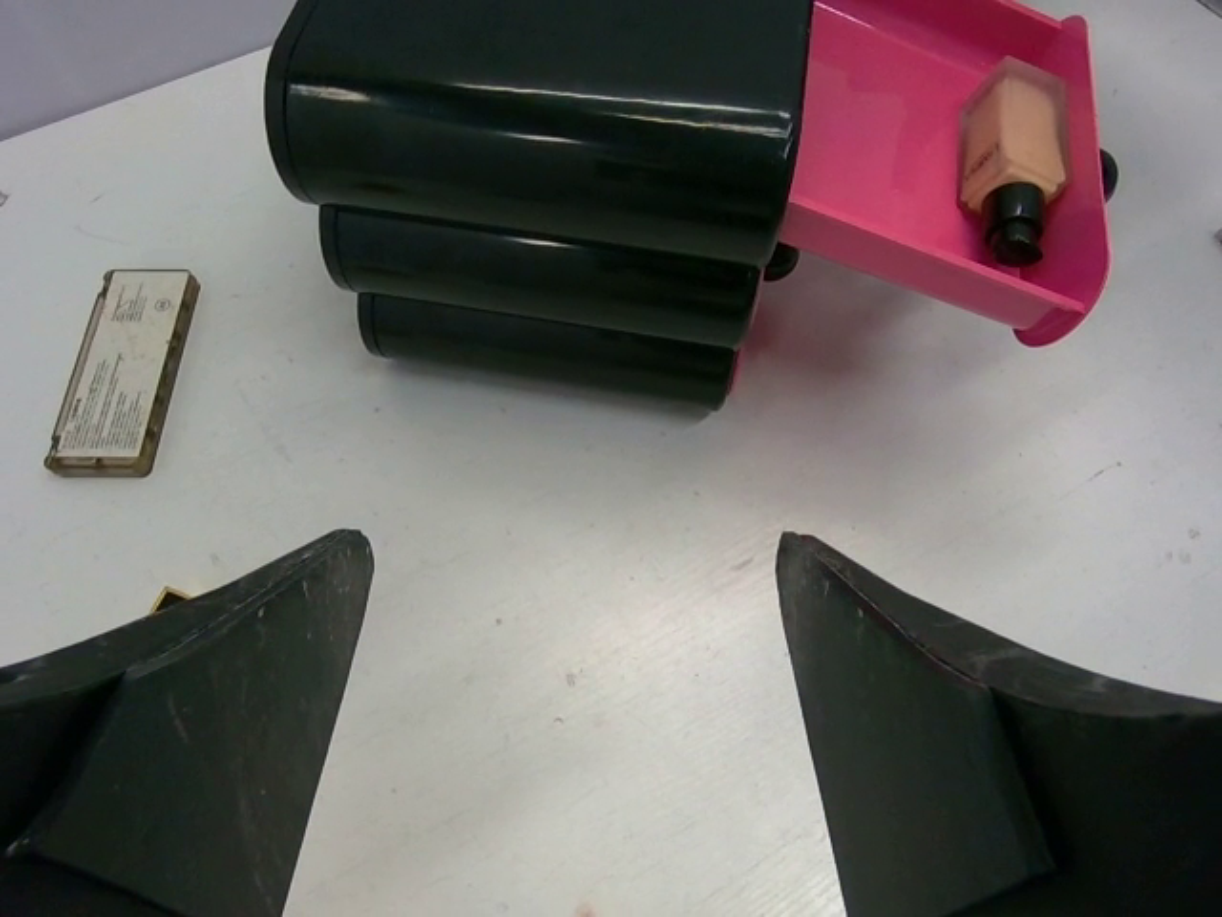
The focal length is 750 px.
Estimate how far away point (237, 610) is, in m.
0.10
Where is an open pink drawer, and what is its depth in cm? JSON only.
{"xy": [900, 115], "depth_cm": 34.6}
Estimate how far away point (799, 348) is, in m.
0.43
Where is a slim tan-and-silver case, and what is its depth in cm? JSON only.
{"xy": [125, 367], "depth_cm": 41.1}
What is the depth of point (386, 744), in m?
0.34
